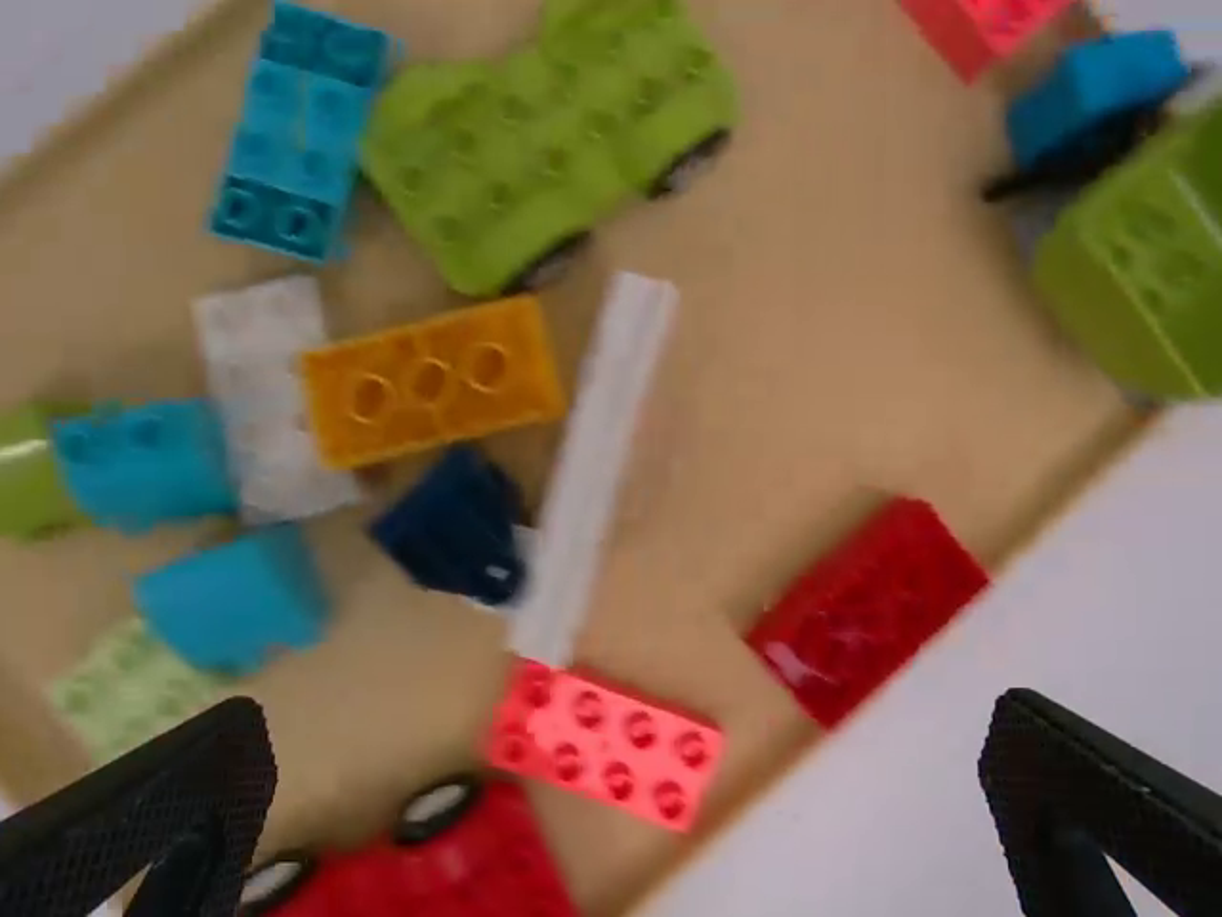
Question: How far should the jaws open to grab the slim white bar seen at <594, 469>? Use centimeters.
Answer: 1.6 cm

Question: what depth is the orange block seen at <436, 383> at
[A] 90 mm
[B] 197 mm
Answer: B

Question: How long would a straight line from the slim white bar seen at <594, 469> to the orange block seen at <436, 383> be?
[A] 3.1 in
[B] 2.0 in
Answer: B

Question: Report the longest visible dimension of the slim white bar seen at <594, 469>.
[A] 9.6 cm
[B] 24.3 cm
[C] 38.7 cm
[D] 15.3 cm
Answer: A

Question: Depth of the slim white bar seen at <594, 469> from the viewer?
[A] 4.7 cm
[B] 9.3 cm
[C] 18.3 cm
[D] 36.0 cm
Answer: C

